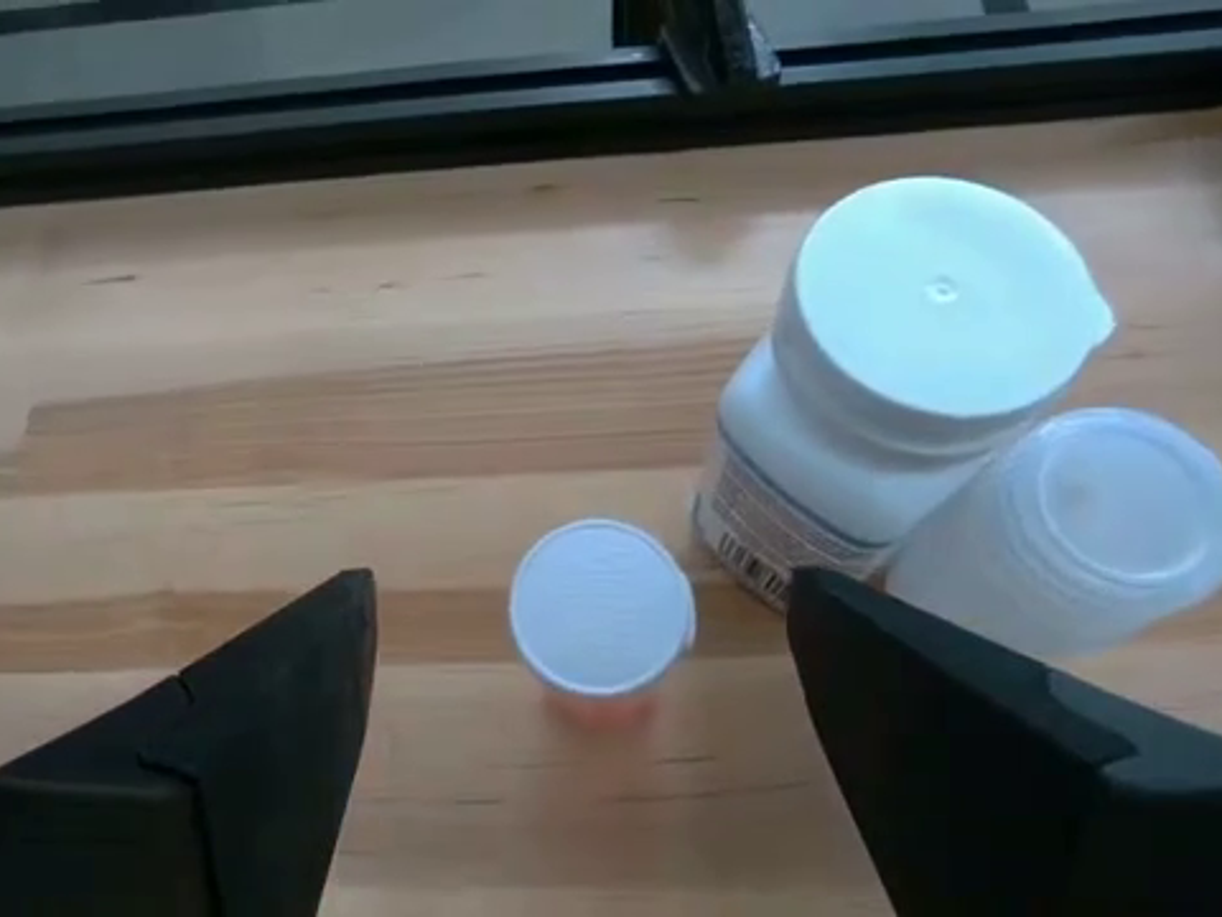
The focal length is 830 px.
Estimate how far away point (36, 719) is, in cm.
18.4
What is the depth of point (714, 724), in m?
0.17
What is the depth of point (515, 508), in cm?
19.2
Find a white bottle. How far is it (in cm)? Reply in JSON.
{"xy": [945, 317], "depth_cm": 10.9}
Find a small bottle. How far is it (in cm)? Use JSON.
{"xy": [1088, 538], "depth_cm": 11.9}
